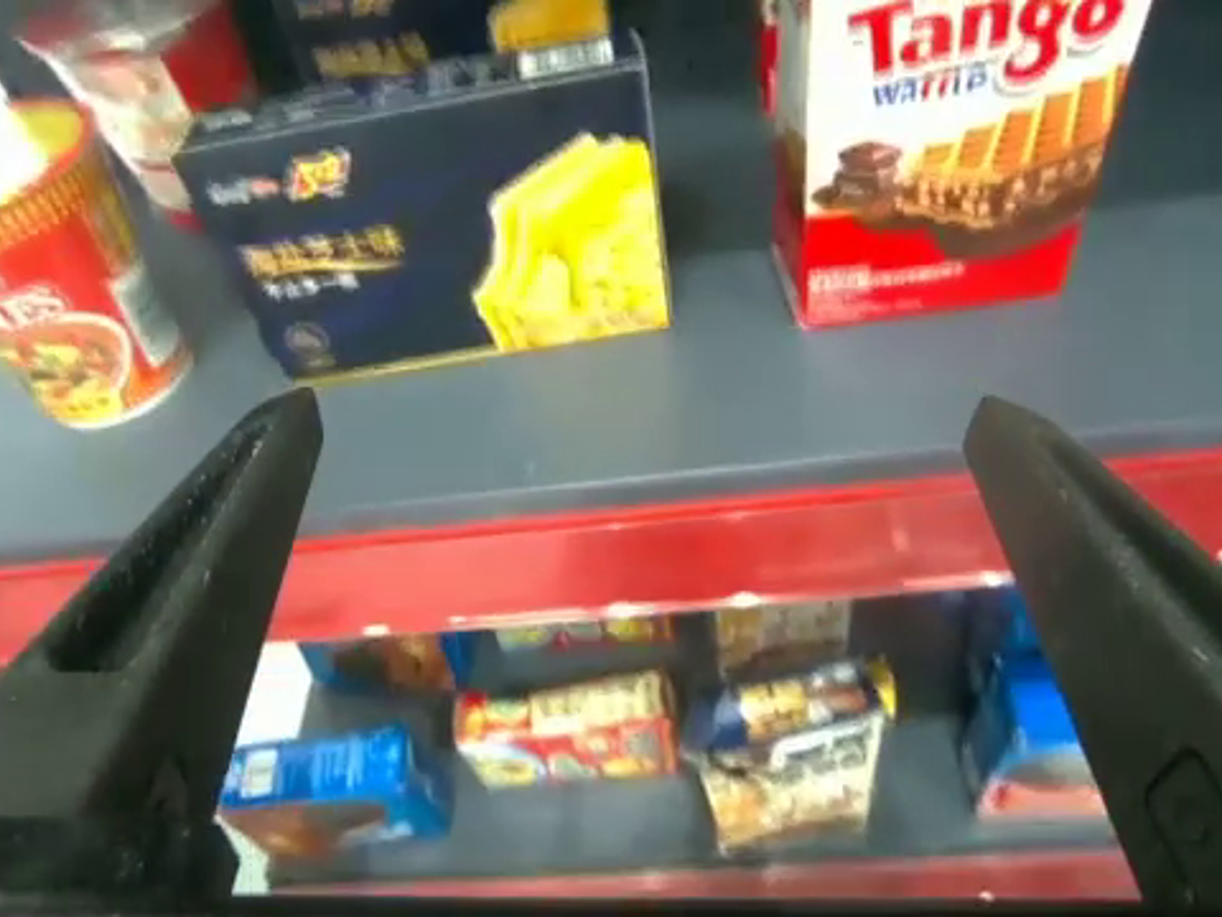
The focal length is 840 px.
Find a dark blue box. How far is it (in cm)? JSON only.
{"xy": [451, 217], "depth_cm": 29.4}
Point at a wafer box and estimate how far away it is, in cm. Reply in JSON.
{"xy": [948, 141], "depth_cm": 26.6}
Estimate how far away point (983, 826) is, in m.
0.582
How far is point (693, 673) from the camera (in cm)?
64.1
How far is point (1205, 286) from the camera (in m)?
0.309
